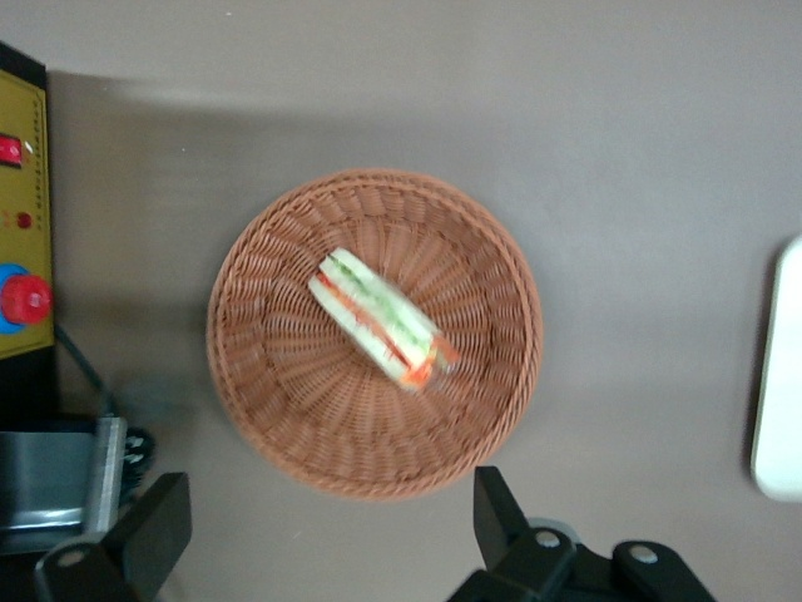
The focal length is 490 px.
Question: Judging from the image, how far is the round reddish-brown wicker basket @ (x=275, y=414) from the wedge sandwich @ (x=380, y=319)?
Answer: 163mm.

Question: Edge to edge, how wide is the wedge sandwich?
Answer: 52mm.

Question: Measure the width of the round reddish-brown wicker basket from the image.
Answer: 292mm.

